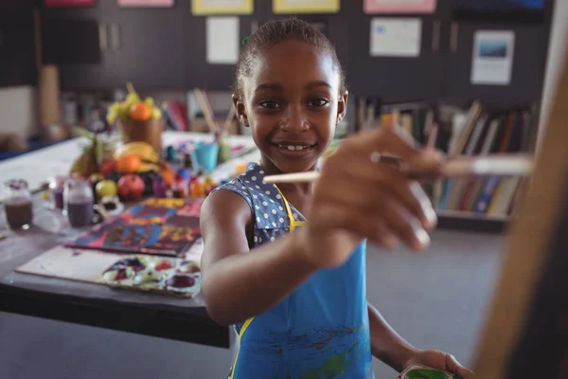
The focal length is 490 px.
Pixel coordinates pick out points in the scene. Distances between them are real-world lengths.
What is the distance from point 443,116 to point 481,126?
301 mm

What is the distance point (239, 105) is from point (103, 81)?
133 inches

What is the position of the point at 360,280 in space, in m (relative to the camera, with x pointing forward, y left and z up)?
(0.85, -0.13, -0.16)

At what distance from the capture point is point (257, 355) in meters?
0.79

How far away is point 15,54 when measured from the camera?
3.79 m

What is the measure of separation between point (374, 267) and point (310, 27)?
2.11 metres

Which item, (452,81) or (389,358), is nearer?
(389,358)

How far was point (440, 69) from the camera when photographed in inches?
127

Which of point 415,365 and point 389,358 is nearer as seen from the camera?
point 415,365

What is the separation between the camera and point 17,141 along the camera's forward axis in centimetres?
341

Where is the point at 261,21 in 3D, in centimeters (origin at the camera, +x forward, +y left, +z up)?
(347, 16, 118)

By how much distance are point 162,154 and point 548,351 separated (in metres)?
1.97

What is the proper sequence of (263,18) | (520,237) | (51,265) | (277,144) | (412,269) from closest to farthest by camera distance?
(520,237), (277,144), (51,265), (412,269), (263,18)

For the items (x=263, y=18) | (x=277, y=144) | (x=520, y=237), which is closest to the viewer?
(x=520, y=237)

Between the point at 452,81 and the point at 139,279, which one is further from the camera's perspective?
the point at 452,81

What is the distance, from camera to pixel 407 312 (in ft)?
7.69

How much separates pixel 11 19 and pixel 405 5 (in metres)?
2.88

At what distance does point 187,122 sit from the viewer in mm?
3879

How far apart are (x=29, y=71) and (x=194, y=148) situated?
2.71 meters

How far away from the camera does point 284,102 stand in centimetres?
76

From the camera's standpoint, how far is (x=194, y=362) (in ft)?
6.38

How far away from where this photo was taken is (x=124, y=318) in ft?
3.31

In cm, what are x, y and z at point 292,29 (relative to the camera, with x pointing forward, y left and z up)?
(80, -1, 26)
